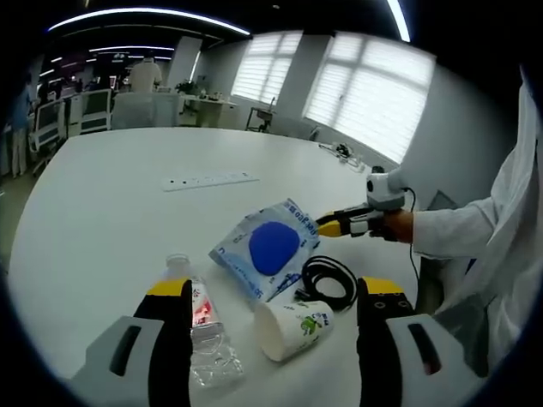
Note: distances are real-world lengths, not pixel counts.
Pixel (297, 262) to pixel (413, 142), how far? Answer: approximately 235 centimetres
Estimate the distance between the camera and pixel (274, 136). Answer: approximately 127 centimetres
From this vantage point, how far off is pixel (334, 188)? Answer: approximately 72 centimetres
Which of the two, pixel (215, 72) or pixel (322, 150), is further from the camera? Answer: pixel (215, 72)
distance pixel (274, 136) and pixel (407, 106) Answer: approximately 190 centimetres
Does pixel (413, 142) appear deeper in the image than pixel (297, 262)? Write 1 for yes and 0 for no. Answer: 1
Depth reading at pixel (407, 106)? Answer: approximately 159 centimetres
